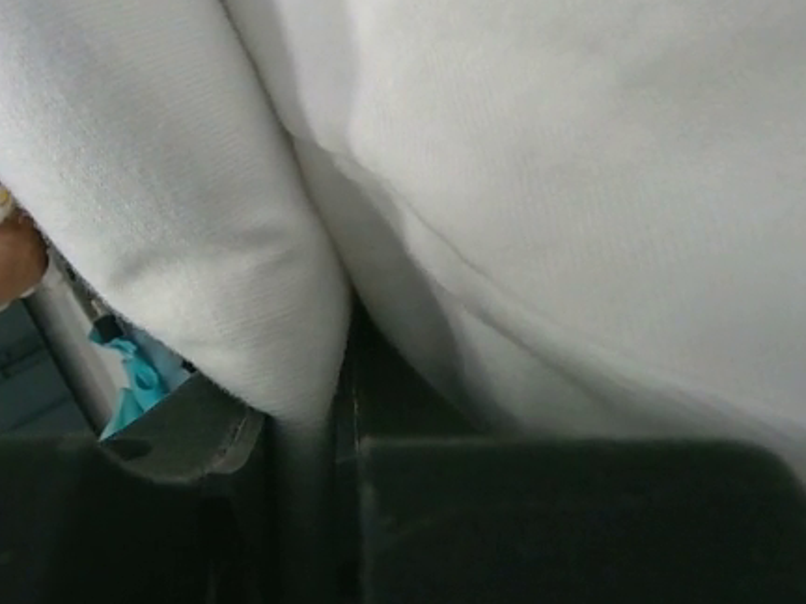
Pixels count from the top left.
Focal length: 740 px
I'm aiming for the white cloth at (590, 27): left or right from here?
right

